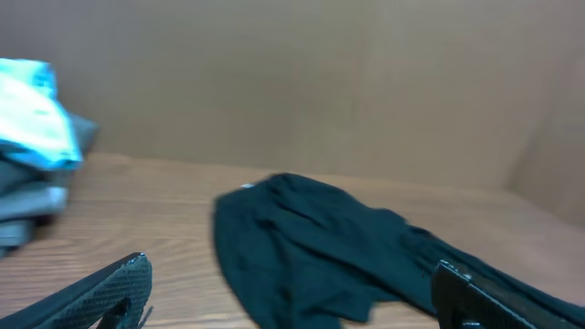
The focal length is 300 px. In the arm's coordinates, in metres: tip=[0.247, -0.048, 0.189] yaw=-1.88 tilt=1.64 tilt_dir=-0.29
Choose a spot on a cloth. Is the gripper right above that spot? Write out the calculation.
Cloth: at (322, 255)
Spot straight below the gripper: below the image
Gap right in the image ≈ 0.088 m
Gap up in the image ≈ 0.257 m
Image right, in the arm's axes = (cos(yaw), sin(yaw)) = (cos(-1.88), sin(-1.88)) = (-0.304, -0.953)
Image up, in the arm's axes = (-sin(yaw), cos(yaw)) = (0.953, -0.304)
Move = gap right · image right + gap up · image up = 0.088 · (-0.304, -0.953) + 0.257 · (0.953, -0.304) = (0.218, -0.162) m
New position = tip + move = (0.247, -0.048) + (0.218, -0.162) = (0.465, -0.210) m
Length of the move = √(0.218² + (-0.162)²) = 0.272 m
Lined up (within 0.02 m)? 0.272 ≥ 0.02, so no
